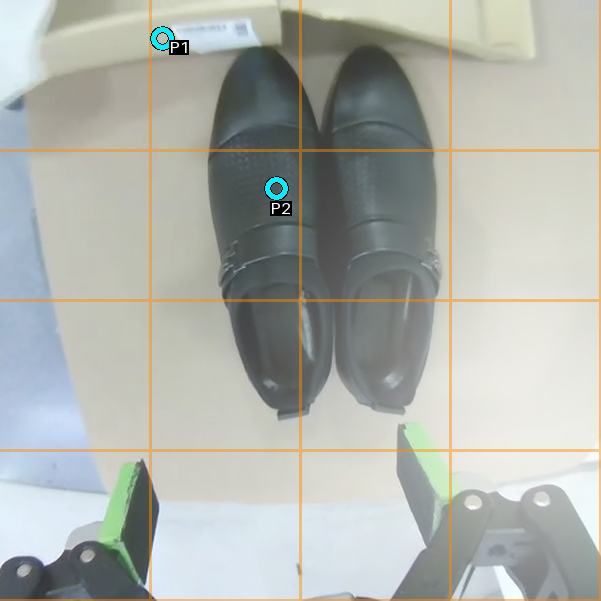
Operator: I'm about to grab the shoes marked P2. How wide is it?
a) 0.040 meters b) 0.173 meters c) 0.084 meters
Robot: c)
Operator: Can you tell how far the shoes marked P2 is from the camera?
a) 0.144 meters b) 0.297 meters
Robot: b)
